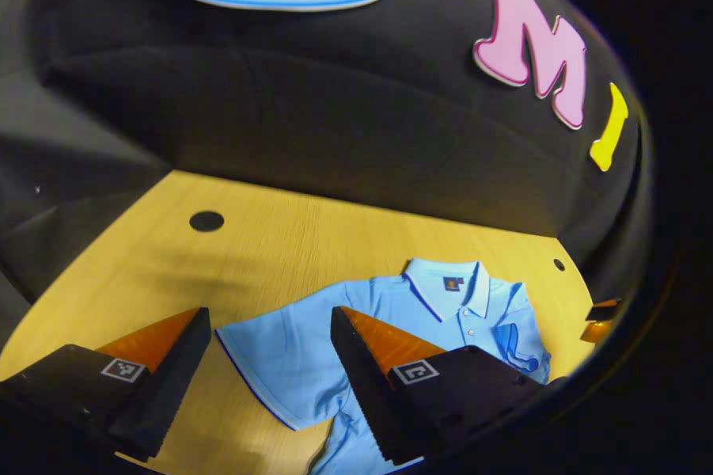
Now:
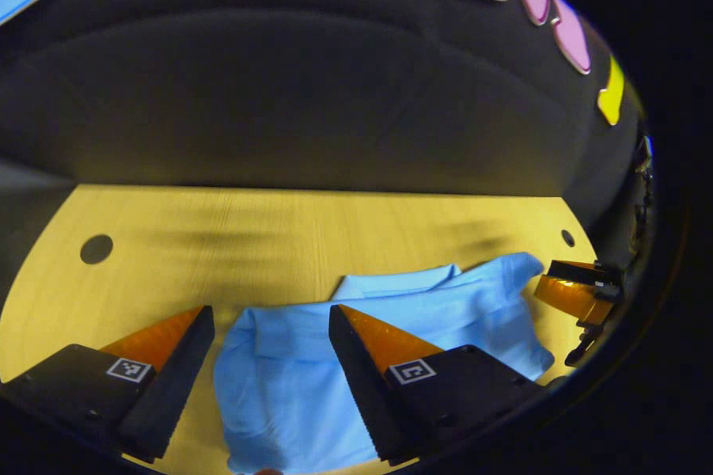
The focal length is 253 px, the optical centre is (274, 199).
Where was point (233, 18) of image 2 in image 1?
[397, 85]
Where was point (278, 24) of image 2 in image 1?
[416, 95]
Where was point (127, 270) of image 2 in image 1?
[240, 242]
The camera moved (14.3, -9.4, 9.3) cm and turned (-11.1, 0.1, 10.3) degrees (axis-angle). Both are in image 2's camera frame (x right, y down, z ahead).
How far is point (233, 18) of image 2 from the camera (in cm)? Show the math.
Match in image 1: (397, 85)
Lens distortion: too large to triangulate
Estimated depth ≈ 12.6 cm
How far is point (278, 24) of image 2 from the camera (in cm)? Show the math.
Match in image 1: (416, 95)
Lens distortion: too large to triangulate
Estimated depth ≈ 13.2 cm
